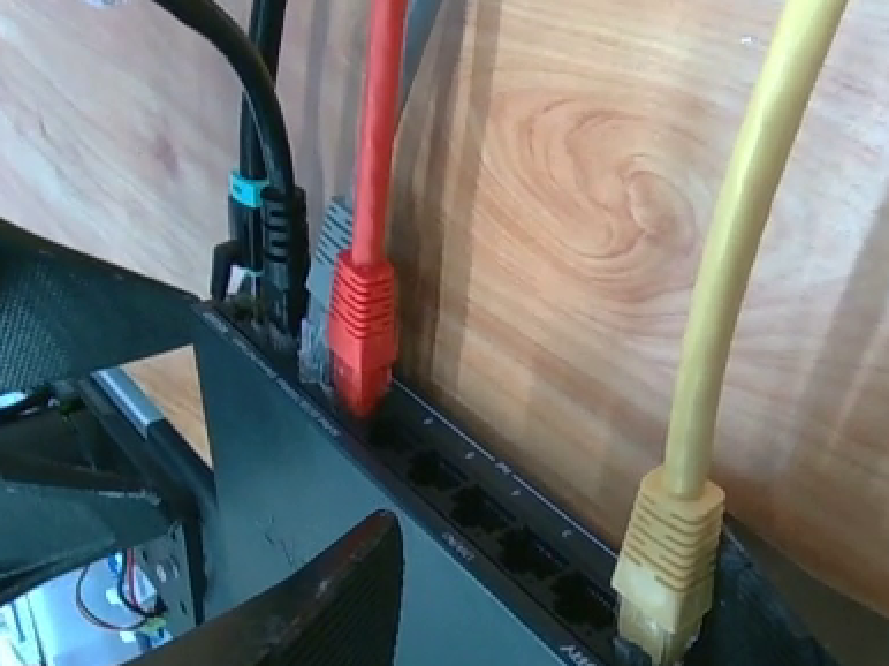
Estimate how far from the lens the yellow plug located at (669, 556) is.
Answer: About 129 millimetres from the camera.
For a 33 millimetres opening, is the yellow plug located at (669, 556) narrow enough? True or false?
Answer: true
